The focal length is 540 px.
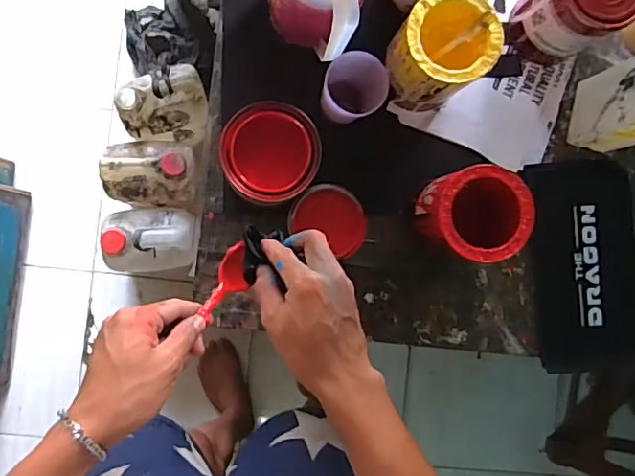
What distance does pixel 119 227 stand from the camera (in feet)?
3.292

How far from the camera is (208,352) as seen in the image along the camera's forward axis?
1326 mm

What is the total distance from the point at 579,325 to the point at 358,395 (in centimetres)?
52.7

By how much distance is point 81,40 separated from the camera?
1349 millimetres

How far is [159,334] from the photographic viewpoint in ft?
1.375

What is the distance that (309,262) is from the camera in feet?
1.491

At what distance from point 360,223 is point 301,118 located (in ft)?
0.613

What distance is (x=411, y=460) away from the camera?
15.64 inches

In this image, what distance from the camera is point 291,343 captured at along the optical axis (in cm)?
42.0

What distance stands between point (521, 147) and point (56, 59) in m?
1.155

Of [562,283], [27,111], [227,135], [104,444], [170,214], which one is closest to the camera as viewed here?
[104,444]

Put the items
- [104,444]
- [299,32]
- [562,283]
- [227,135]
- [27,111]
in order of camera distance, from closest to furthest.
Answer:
[104,444] < [227,135] < [299,32] < [562,283] < [27,111]

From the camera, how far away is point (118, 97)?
1.080 metres

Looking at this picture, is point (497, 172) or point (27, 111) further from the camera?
point (27, 111)

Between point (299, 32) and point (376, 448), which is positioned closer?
point (376, 448)

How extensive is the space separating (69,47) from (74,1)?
11.6 cm

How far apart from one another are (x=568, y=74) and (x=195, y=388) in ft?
3.334

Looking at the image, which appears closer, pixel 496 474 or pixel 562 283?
pixel 562 283

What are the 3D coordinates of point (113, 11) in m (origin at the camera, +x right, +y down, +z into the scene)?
(-0.524, -0.581, 1.351)

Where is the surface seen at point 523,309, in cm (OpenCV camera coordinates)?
(29.1, 10.1, 79.6)

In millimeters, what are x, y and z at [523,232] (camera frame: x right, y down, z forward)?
(234, -7, 638)

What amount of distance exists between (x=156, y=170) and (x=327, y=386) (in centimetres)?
74.9

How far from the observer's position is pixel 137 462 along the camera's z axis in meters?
0.634
